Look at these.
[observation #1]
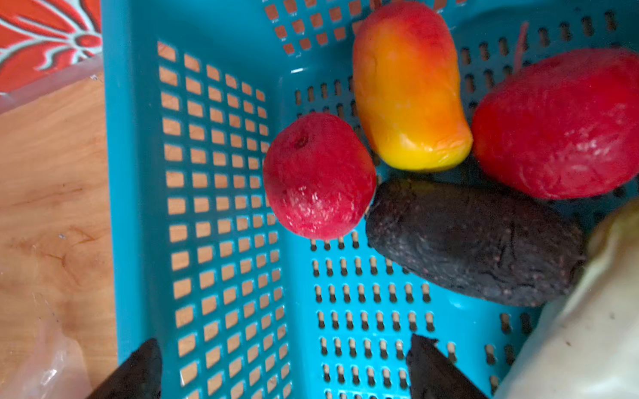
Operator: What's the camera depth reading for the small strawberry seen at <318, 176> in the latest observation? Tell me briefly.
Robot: Approximately 133 mm.
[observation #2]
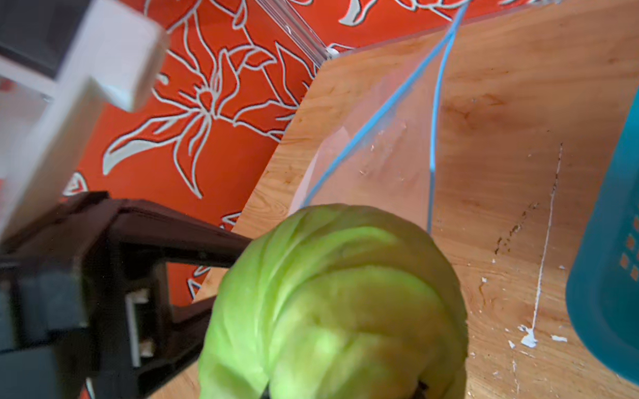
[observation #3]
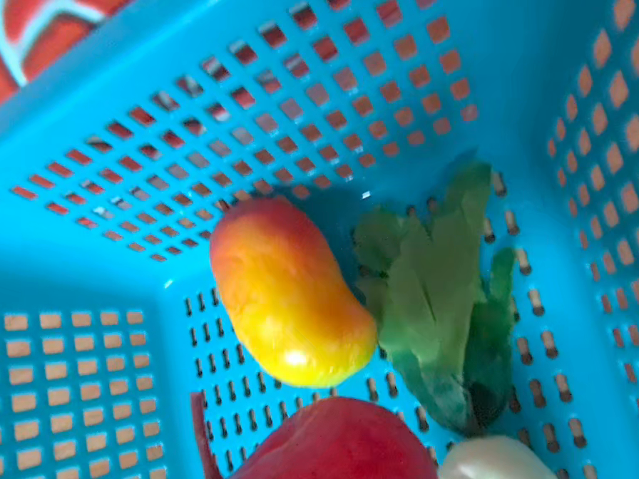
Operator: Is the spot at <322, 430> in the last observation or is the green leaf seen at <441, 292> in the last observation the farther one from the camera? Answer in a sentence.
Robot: It would be the green leaf seen at <441, 292> in the last observation.
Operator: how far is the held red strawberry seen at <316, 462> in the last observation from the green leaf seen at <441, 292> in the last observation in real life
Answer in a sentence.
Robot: My estimate is 97 mm.
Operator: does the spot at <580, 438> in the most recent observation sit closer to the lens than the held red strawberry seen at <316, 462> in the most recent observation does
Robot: No
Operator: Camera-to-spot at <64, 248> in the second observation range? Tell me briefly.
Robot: Depth: 115 mm.
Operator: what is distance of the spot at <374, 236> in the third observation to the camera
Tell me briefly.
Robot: 205 mm.
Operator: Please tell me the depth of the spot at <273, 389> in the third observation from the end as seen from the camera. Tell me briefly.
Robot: Estimated at 165 mm.
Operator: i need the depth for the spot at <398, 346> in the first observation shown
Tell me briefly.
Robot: Roughly 183 mm from the viewpoint.
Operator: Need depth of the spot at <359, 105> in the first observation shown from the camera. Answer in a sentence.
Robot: The camera is 152 mm from the spot at <359, 105> in the first observation shown.
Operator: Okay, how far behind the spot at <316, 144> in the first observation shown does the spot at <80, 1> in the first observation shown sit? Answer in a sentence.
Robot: The spot at <80, 1> in the first observation shown is 66 mm farther back.
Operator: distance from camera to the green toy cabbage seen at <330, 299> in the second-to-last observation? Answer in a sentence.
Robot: It's roughly 80 mm from the lens.
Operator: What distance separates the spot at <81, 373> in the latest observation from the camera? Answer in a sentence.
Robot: I'd say 219 mm.
